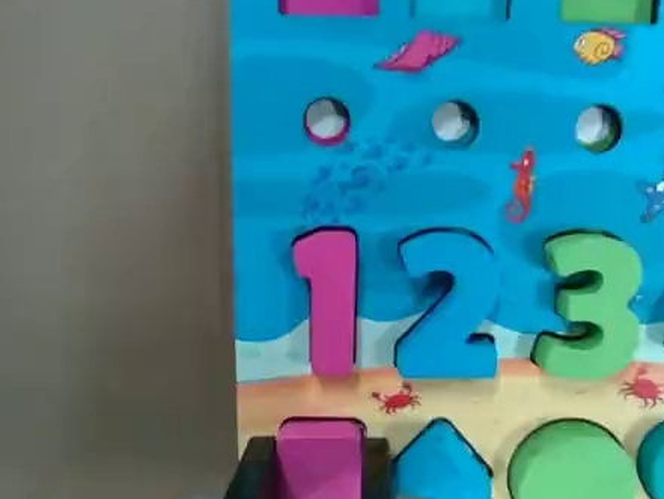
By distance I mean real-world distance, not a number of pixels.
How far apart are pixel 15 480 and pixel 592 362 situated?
0.164m

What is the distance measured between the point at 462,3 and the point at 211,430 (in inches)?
5.16

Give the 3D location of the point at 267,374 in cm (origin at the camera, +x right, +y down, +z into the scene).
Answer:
(-1.7, 3.4, 15.7)

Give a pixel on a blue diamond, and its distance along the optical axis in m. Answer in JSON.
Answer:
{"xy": [443, 471], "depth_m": 0.155}

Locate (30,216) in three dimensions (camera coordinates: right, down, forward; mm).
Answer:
(-79, -9, 157)

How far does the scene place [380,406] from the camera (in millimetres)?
158

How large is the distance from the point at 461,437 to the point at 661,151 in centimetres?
9.1

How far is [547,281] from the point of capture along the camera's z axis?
0.495 feet

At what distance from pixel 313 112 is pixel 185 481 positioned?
109mm

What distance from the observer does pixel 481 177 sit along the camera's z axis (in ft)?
0.487

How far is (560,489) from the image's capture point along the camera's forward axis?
15.4cm

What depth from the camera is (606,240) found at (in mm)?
144

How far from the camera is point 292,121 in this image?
0.485ft

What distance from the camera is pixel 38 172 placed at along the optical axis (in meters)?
0.156

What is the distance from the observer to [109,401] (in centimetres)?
16.3
